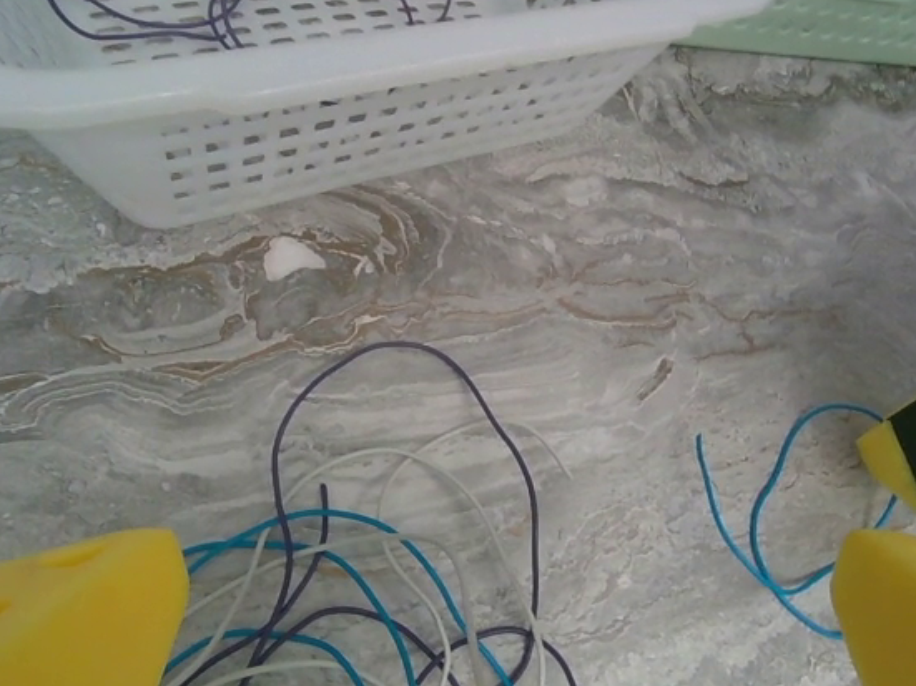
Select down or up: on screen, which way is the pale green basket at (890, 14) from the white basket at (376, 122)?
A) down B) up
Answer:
B) up
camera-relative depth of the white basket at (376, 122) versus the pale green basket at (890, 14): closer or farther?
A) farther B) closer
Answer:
B) closer
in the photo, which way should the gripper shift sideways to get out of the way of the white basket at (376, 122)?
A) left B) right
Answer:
B) right
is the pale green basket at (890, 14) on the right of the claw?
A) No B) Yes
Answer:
B) Yes
